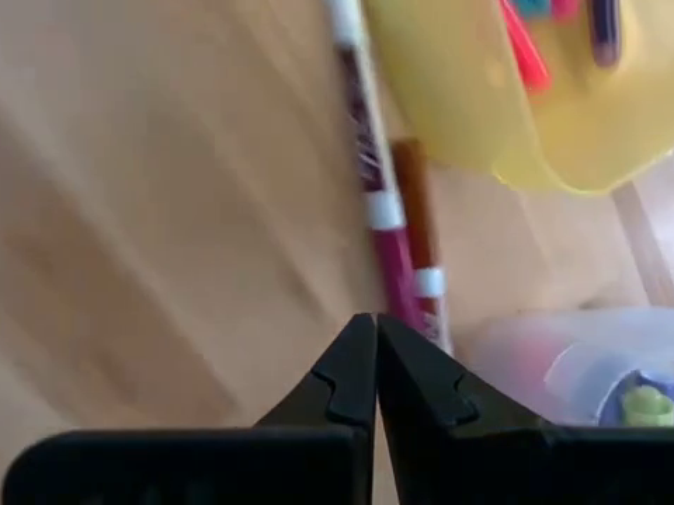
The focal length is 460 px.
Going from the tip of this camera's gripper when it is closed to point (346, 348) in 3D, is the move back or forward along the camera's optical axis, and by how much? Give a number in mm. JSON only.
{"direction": "back", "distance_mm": 25}

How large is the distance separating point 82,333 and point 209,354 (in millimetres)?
40

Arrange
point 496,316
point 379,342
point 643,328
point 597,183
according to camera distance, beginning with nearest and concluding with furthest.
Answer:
point 379,342 < point 597,183 < point 643,328 < point 496,316

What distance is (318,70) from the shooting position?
0.503ft

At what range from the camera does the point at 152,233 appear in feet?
0.469

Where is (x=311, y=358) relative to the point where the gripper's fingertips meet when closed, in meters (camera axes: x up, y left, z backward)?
(-0.020, 0.020, -0.058)

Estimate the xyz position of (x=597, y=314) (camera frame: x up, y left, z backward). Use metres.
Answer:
(-0.027, -0.111, -0.193)

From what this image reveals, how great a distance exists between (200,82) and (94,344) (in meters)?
0.089

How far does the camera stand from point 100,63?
132 millimetres

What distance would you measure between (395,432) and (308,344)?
8.6 centimetres

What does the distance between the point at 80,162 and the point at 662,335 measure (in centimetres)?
20.0

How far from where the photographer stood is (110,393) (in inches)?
5.73

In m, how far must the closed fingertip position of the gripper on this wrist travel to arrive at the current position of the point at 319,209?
0.063

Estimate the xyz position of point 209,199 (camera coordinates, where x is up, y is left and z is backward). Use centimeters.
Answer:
(1.7, 4.1, -14.8)

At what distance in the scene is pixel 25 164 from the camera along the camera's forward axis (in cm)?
12.9

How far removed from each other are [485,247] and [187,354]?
12.1 cm

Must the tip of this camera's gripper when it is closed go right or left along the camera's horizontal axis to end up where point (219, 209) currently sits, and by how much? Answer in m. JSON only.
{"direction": "left", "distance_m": 0.049}

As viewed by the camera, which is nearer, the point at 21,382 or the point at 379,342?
the point at 379,342

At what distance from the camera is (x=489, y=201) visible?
183 millimetres

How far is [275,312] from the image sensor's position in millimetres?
160

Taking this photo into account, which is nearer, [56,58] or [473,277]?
[56,58]

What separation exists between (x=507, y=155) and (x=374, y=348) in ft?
0.222

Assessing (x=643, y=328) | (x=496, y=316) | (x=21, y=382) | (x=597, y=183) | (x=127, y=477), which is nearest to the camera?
(x=127, y=477)

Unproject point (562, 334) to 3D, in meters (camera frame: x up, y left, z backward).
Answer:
(-0.030, -0.081, -0.164)

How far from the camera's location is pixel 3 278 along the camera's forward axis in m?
0.131

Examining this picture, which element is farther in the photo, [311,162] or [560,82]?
[560,82]

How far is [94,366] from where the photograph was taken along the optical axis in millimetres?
143
